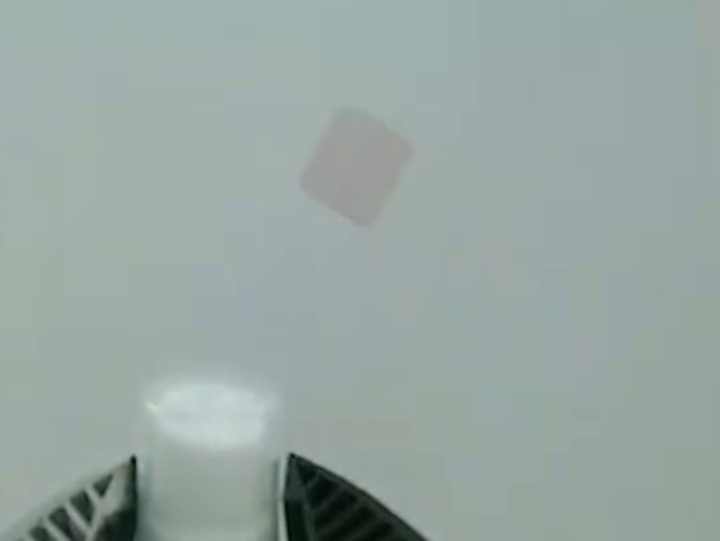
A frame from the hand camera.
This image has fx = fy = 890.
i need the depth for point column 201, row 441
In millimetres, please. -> 116 mm.
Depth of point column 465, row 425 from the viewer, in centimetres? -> 62.5 cm.
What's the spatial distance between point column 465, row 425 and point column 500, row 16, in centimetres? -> 26.7 cm.
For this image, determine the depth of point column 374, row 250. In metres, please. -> 0.567 m.
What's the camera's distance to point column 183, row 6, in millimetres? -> 505 mm.
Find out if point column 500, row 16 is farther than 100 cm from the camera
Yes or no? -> No.
